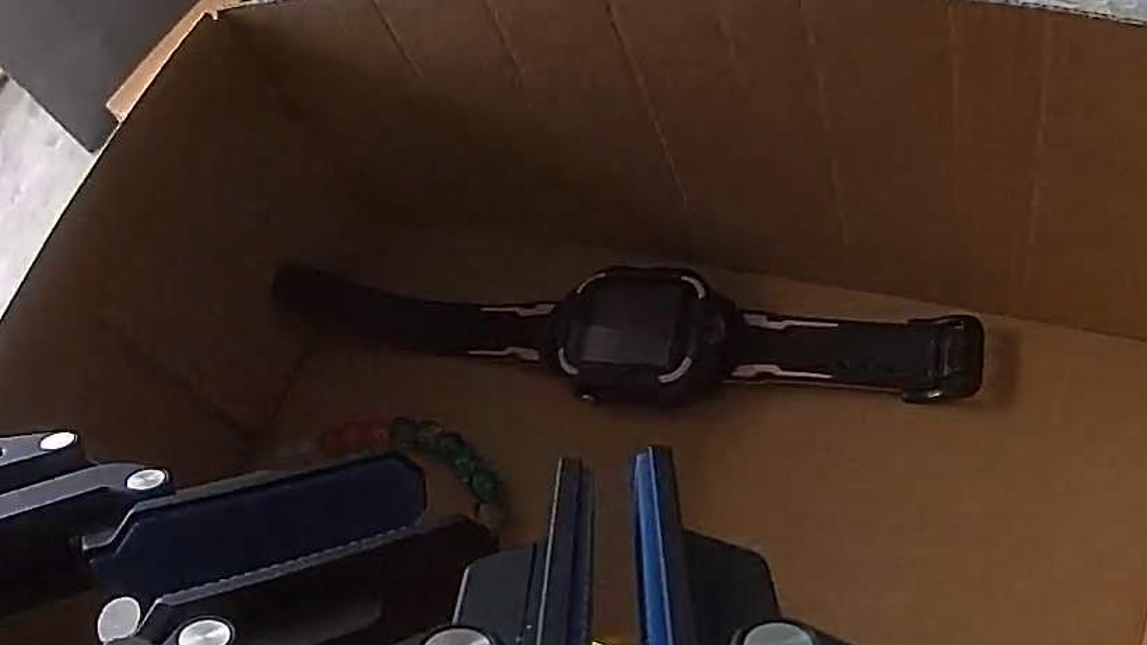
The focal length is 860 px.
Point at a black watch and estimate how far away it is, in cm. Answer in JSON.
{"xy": [632, 330], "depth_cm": 24.9}
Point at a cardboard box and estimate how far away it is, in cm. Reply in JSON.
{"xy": [1122, 533], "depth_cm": 18.5}
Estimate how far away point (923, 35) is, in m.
0.163
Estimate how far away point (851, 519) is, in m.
0.215
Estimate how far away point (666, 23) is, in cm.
19.1
